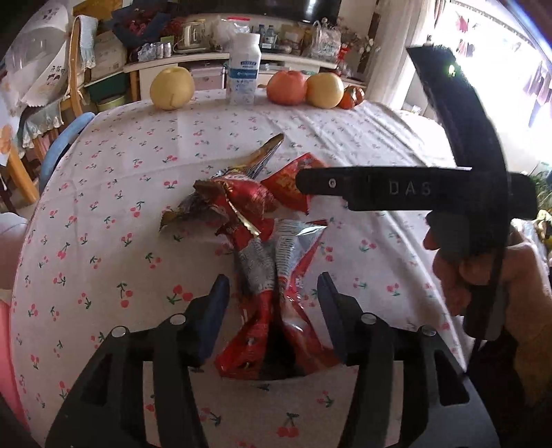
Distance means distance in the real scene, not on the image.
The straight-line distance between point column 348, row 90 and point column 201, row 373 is 20.6 in.
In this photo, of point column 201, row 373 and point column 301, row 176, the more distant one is point column 301, row 176.
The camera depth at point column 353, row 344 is 2.5 in.
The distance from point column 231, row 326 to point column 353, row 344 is 3.0 in.
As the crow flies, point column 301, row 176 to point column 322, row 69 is 64.7 in.
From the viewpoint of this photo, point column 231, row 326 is 4.5 in away.
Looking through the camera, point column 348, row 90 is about 14.9 in away.
